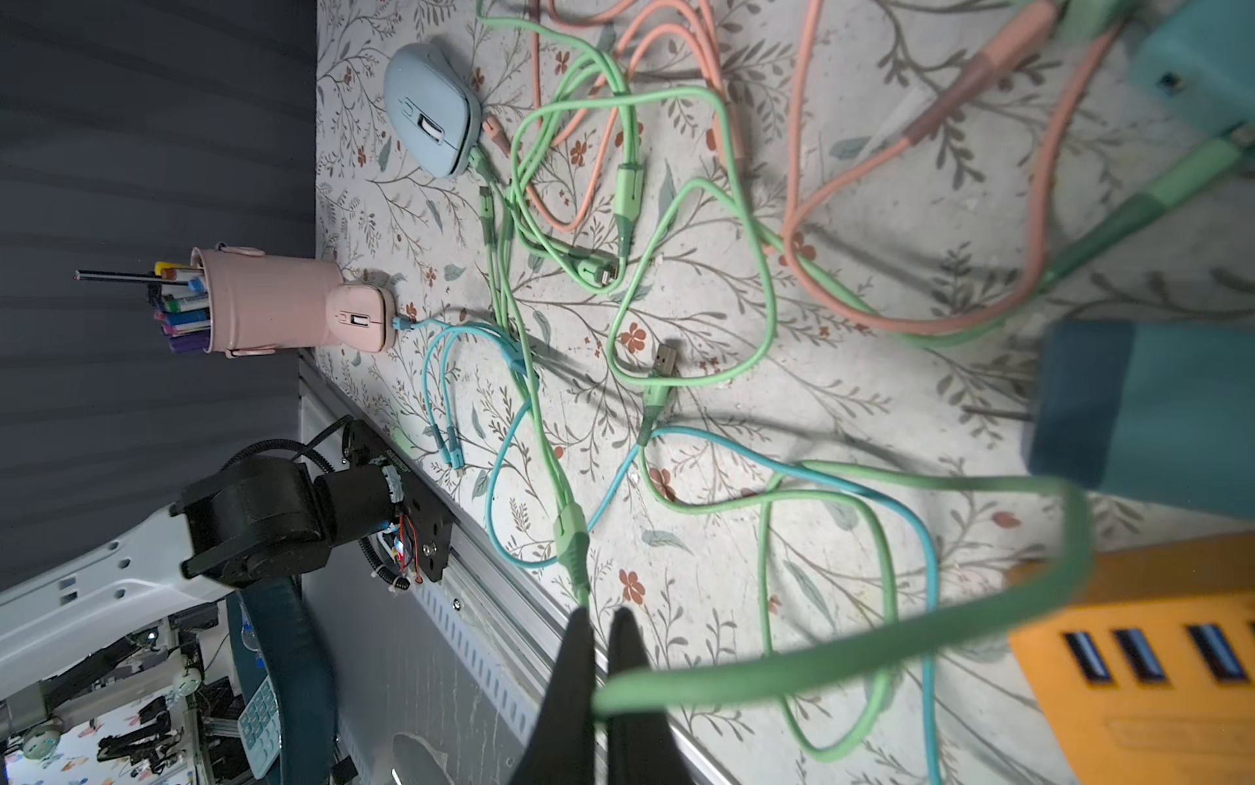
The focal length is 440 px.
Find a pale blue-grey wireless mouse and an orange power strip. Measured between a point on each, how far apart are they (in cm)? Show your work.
Pale blue-grey wireless mouse: pixel (433, 104), depth ≈ 30.0 cm
Orange power strip: pixel (1126, 688), depth ≈ 11.0 cm
Offset in the image plane ≈ 35.3 cm
Depth offset = 30.0 − 11.0 = 19.0 cm
Distance = √(offset in the image plane² + depth offset²) = √(35.3² + 19.0²) = 40.1 cm
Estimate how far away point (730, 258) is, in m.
0.196
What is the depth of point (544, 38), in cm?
25.5
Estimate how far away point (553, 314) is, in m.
0.273
